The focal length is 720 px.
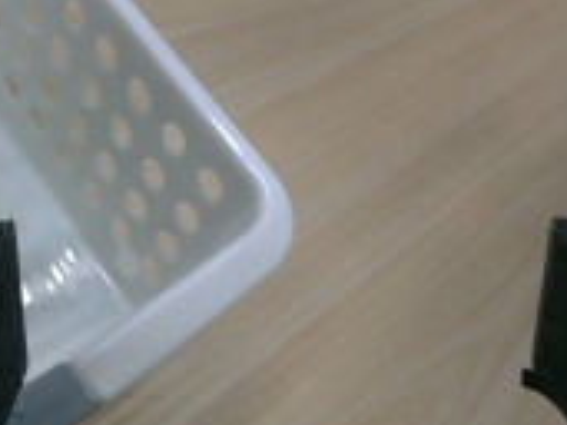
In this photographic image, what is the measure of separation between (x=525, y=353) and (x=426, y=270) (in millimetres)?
51

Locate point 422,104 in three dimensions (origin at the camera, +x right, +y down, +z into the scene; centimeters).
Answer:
(6.5, -5.1, 34.7)

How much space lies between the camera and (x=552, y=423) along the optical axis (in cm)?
28.1

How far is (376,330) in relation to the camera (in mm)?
267

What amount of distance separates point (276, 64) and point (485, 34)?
0.481 ft

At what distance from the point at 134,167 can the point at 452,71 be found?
0.223 meters

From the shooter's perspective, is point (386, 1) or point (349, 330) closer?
point (349, 330)

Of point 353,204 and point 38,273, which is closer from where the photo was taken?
point 38,273

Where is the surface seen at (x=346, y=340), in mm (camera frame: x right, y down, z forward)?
(22, 45, 258)

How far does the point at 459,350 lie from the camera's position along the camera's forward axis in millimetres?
279

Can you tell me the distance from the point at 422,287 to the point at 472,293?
0.024m

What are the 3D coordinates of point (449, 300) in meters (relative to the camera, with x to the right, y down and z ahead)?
(0.065, 0.035, 0.290)

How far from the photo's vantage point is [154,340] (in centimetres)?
13.5

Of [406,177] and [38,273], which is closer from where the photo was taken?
[38,273]

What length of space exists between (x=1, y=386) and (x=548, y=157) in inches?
13.19

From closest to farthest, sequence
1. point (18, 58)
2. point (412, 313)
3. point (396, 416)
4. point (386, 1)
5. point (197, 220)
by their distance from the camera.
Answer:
point (197, 220)
point (18, 58)
point (396, 416)
point (412, 313)
point (386, 1)

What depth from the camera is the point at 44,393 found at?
0.398ft

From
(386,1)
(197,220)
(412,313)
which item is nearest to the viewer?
(197,220)

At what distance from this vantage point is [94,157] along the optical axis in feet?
0.687

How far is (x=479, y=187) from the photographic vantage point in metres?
0.334

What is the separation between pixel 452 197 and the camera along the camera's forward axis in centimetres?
32.2

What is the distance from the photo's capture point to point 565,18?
1.489 feet

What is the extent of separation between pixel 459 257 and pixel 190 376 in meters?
0.134
